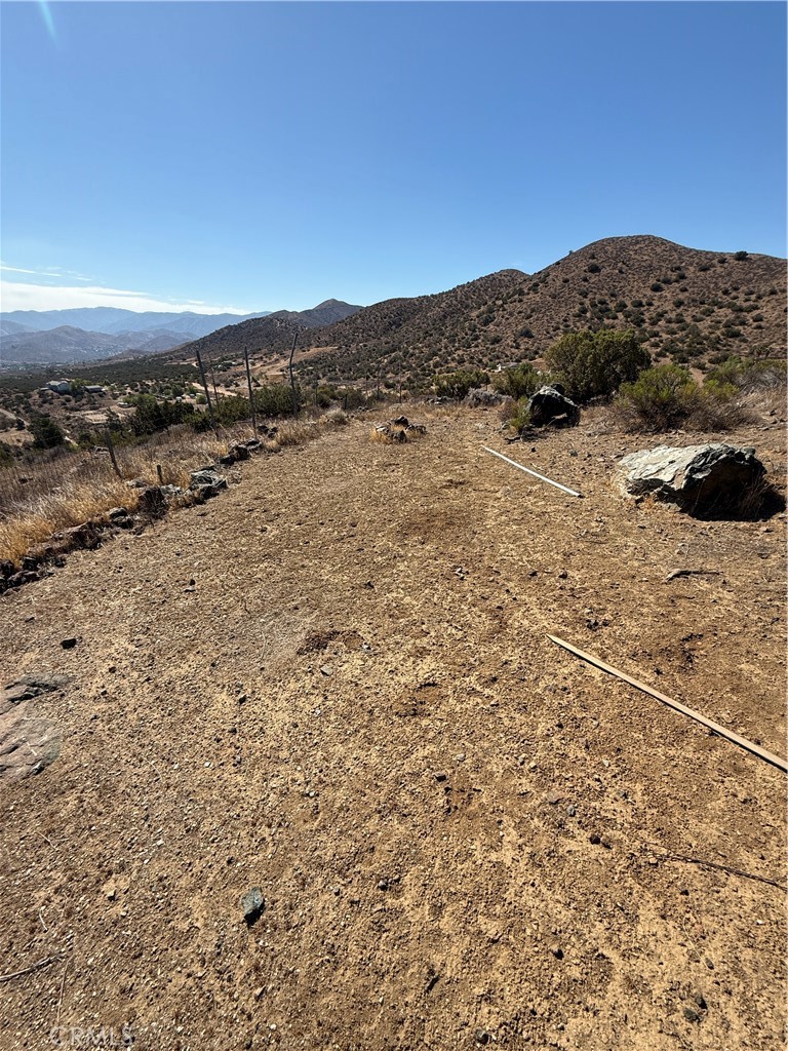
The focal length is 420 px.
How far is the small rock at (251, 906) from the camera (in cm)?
124.3
